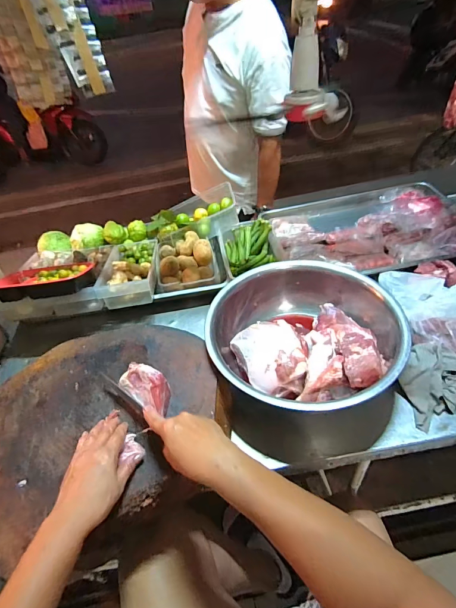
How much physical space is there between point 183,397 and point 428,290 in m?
0.583

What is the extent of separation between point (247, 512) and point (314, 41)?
2.512ft

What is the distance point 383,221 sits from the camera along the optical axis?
36.04 inches

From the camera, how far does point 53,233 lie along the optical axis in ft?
3.328

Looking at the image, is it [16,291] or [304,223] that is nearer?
[16,291]

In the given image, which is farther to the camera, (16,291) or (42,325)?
(42,325)

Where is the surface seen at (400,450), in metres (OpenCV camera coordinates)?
(0.301, 0.257, 0.581)

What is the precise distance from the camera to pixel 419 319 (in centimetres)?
66.8

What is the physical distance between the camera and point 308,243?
932 mm

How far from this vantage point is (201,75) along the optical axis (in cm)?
104.7

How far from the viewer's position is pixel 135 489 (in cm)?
47.0

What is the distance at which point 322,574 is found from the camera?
32.7 centimetres

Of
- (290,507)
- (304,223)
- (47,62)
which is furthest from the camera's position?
(304,223)

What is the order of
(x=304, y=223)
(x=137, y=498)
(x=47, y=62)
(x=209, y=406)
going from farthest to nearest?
(x=304, y=223) > (x=47, y=62) > (x=209, y=406) > (x=137, y=498)

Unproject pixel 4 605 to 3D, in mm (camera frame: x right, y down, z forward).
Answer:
(-223, 301, 326)

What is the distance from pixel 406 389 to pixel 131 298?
62.5 cm

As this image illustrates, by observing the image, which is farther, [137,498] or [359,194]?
[359,194]

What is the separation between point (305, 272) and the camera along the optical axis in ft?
2.484

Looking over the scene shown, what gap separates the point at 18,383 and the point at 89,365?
5.17 inches

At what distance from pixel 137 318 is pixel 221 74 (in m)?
0.763

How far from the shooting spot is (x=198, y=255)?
900mm

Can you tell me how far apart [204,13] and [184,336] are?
0.944 meters

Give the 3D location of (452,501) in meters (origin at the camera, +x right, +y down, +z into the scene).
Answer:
(0.619, 0.546, 0.917)
